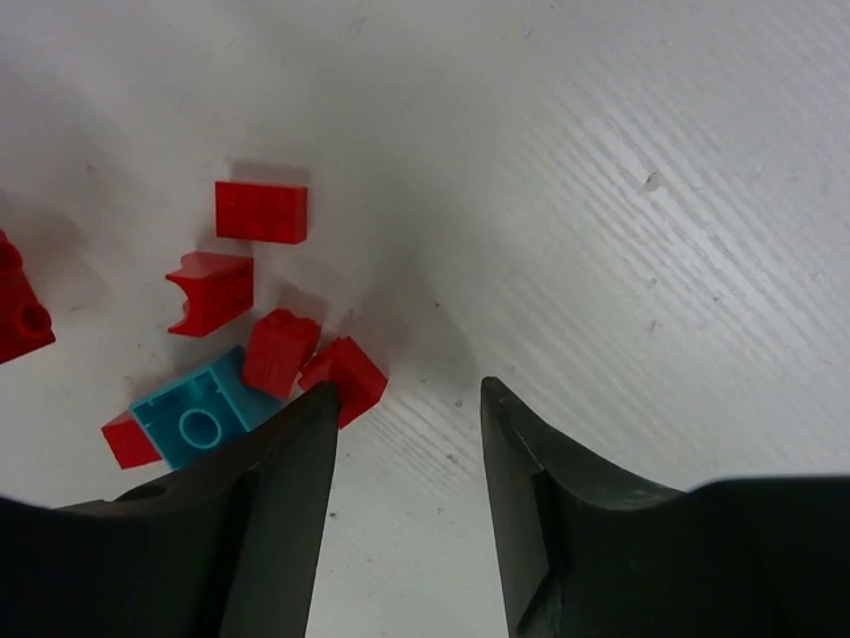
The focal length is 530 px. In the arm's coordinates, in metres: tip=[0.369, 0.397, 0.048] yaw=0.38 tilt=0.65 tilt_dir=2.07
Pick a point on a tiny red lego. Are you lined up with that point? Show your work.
Tiny red lego: pixel (284, 339)
Going straight down, the gripper lands at: (415, 373)
Gap right in the picture ~ -0.035 m
Gap up in the picture ~ 0.014 m
Picture right, in the arm's axes = (cos(yaw), sin(yaw)) = (cos(0.38), sin(0.38)) = (0.929, 0.371)
Picture up, in the arm's axes = (-sin(yaw), cos(yaw)) = (-0.371, 0.929)
Move = gap right * picture right + gap up * picture up = -0.035 * (0.929, 0.371) + 0.014 * (-0.371, 0.929) = (-0.038, 0.000) m
Target = tip + move = (0.369, 0.397) + (-0.038, 0.000) = (0.331, 0.397) m
Length of the move = sqrt((-0.038)**2 + 0.000**2) = 0.038 m
Lined up (within 0.02 m)? 0.038 >= 0.02, so no
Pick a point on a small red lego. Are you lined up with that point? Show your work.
Small red lego: pixel (253, 212)
Going straight down, the gripper lands at: (415, 373)
Gap right in the picture ~ -0.044 m
Gap up in the picture ~ 0.050 m
Picture right, in the arm's axes = (cos(yaw), sin(yaw)) = (cos(0.38), sin(0.38)) = (0.929, 0.371)
Picture up, in the arm's axes = (-sin(yaw), cos(yaw)) = (-0.371, 0.929)
Move = gap right * picture right + gap up * picture up = -0.044 * (0.929, 0.371) + 0.050 * (-0.371, 0.929) = (-0.059, 0.030) m
Target = tip + move = (0.369, 0.397) + (-0.059, 0.030) = (0.310, 0.427) m
Length of the move = sqrt((-0.059)**2 + 0.030**2) = 0.066 m
Lined up (within 0.02 m)? 0.066 >= 0.02, so no
